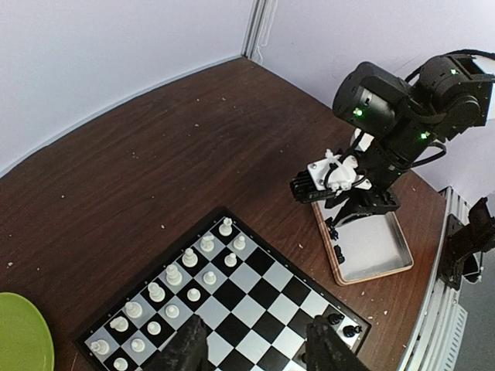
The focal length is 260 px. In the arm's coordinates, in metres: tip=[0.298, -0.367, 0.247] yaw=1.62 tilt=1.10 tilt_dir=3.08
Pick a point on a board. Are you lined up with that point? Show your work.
Board: at (261, 301)
Where the gripper would land if it went straight down: (215, 352)
Error right in the picture ≈ 0.054 m
Error up in the picture ≈ 0.068 m
Picture right, in the arm's axes = (cos(yaw), sin(yaw)) = (cos(1.62), sin(1.62)) = (-0.049, 0.999)
Picture up, in the arm's axes = (-sin(yaw), cos(yaw)) = (-0.999, -0.049)
Move = error right * picture right + error up * picture up = 0.054 * (-0.049, 0.999) + 0.068 * (-0.999, -0.049) = (-0.071, 0.051) m
New position = tip + move = (0.298, -0.367) + (-0.071, 0.051) = (0.227, -0.316) m
Length of the move = sqrt((-0.071)^2 + 0.051^2) = 0.087 m
Lined up (within 0.02 m)? 0.087 >= 0.02, so no
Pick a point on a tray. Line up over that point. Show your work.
Tray: at (372, 243)
Where the gripper would land if it went straight down: (215, 352)
Error right in the picture ≈ 0.258 m
Error up in the picture ≈ 0.178 m
Picture right, in the arm's axes = (cos(yaw), sin(yaw)) = (cos(1.62), sin(1.62)) = (-0.049, 0.999)
Picture up, in the arm's axes = (-sin(yaw), cos(yaw)) = (-0.999, -0.049)
Move = error right * picture right + error up * picture up = 0.258 * (-0.049, 0.999) + 0.178 * (-0.999, -0.049) = (-0.190, 0.249) m
New position = tip + move = (0.298, -0.367) + (-0.190, 0.249) = (0.108, -0.118) m
Length of the move = sqrt((-0.190)^2 + 0.249^2) = 0.313 m
Lined up to begin with (within 0.02 m)? 0.313 >= 0.02, so no
